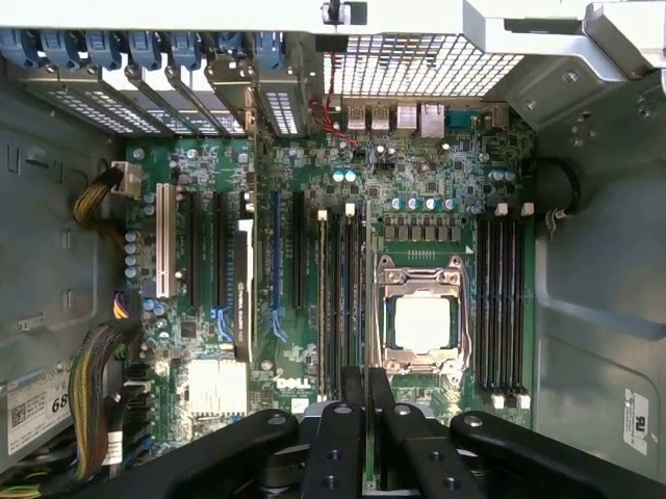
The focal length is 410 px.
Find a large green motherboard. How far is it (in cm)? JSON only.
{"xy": [376, 252], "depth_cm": 32.2}
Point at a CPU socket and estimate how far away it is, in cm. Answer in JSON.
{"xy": [421, 311], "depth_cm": 31.7}
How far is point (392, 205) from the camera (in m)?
0.314
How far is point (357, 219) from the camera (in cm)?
31.7
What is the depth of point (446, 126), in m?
0.315
